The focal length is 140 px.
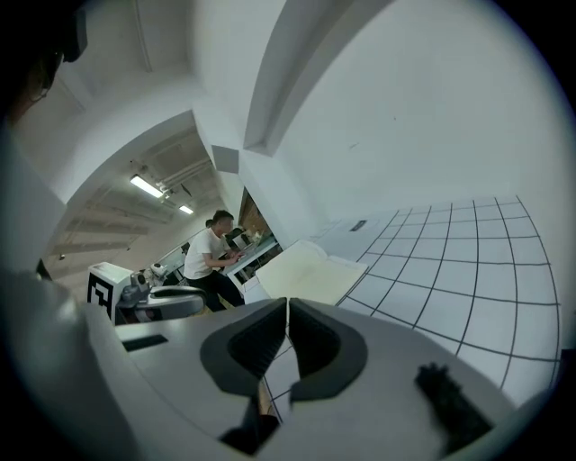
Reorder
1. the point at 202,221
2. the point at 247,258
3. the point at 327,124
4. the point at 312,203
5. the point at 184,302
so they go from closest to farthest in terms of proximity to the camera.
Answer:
the point at 184,302, the point at 327,124, the point at 312,203, the point at 247,258, the point at 202,221

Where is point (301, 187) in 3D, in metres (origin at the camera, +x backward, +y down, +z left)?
(-0.809, -0.260, -0.064)

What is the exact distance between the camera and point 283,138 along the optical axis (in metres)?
0.650

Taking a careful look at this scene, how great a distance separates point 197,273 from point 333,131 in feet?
5.291

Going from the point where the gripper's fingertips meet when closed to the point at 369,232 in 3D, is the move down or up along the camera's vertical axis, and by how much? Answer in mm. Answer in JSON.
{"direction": "up", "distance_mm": 46}

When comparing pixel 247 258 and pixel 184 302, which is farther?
pixel 247 258

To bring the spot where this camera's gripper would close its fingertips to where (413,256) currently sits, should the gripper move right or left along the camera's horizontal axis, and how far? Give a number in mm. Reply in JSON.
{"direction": "right", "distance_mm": 256}

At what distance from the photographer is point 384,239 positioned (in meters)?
0.336

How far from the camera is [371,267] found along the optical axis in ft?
0.908

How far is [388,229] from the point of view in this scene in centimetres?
36.4

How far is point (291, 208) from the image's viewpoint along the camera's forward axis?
35.48 inches

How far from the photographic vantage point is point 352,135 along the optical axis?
1.297ft

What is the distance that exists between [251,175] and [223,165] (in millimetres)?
349

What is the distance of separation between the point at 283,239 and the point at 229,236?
1.536 meters

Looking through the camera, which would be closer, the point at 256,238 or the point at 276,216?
the point at 276,216

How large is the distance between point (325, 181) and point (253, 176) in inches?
18.55

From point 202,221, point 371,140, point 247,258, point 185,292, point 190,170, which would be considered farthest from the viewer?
point 202,221

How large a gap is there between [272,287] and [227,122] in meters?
1.028

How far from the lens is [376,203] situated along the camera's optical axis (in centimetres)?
48.6

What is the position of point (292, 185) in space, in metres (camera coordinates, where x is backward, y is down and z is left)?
(-0.871, -0.298, -0.004)

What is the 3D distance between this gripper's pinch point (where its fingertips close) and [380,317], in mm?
174

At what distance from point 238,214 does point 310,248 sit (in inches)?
109.98

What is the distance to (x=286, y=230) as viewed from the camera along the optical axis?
89.3 cm

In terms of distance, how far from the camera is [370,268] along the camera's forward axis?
27.6cm

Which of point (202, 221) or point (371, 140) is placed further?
point (202, 221)

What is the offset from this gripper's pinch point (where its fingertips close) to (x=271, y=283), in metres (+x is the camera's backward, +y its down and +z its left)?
(-0.272, 0.099, 0.051)

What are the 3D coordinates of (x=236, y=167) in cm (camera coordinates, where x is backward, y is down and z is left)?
(-101.2, -50.9, 44.8)
